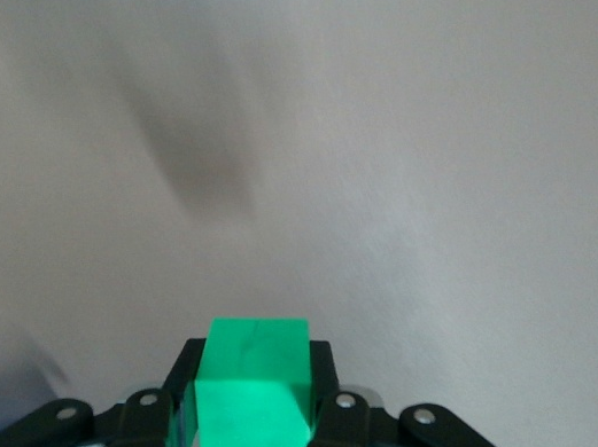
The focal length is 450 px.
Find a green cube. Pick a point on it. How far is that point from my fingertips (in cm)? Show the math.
Where the fingertips would meet: pixel (257, 384), depth ≈ 16.4 cm
Green cube: pixel (253, 378), depth ≈ 12.6 cm
Ahead = object depth - fingertip depth = 12.6 - 16.4 = -3.8 cm
Right of the fingertips ≈ 0.1 cm
Down from the fingertips ≈ -1.6 cm
Total distance = sqrt(ahead^2 + right^2 + down^2) = sqrt((-3.8)^2 + 0.1^2 + (-1.6)^2) = 4.1 cm
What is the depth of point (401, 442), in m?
0.11
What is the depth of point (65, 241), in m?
0.26
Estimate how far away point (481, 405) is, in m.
0.30
